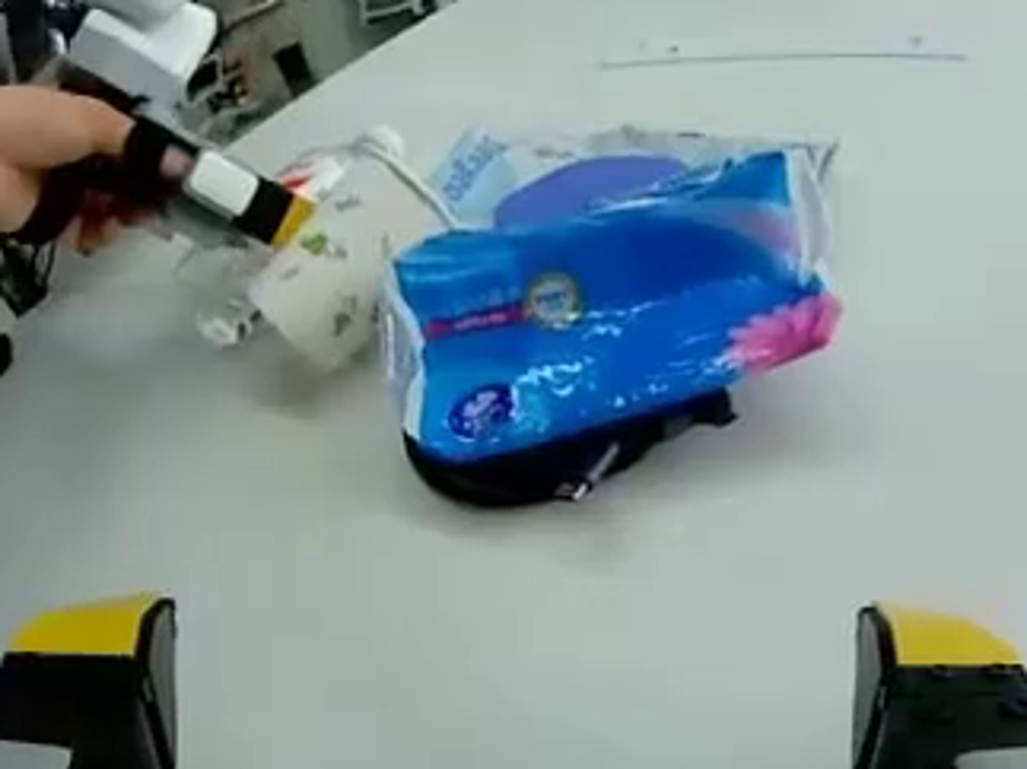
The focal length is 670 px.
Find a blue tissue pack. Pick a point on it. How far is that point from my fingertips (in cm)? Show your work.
Where the fingertips would meet: pixel (561, 590), depth ≈ 12.8 cm
Blue tissue pack: pixel (621, 309), depth ≈ 20.6 cm
Forward = object depth - fingertip depth = 20.6 - 12.8 = 7.8 cm
Right of the fingertips ≈ 2.5 cm
Down from the fingertips ≈ -5.8 cm
Distance = sqrt(forward^2 + right^2 + down^2) = sqrt(7.8^2 + 2.5^2 + (-5.8)^2) = 10.0 cm
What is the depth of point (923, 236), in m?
0.239
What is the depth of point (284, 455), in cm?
25.7
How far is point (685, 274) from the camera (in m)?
0.203
